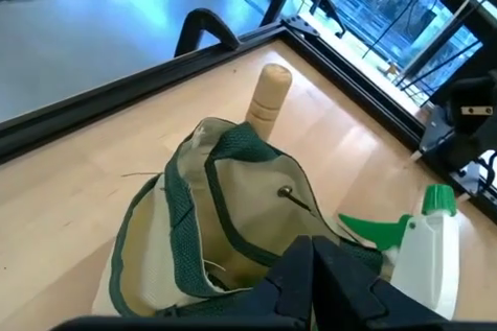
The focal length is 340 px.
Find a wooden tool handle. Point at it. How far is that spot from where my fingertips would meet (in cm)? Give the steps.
Where the fingertips would meet: pixel (308, 250), depth: about 11.0 cm
Wooden tool handle: pixel (271, 92), depth: about 18.9 cm
Forward = object depth - fingertip depth = 18.9 - 11.0 = 7.9 cm
Right of the fingertips: about -1.3 cm
Down from the fingertips: about -7.4 cm
Distance = sqrt(forward^2 + right^2 + down^2) = sqrt(7.9^2 + (-1.3)^2 + (-7.4)^2) = 10.9 cm
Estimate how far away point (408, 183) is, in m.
0.523
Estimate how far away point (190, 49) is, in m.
0.471
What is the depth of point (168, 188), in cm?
17.6
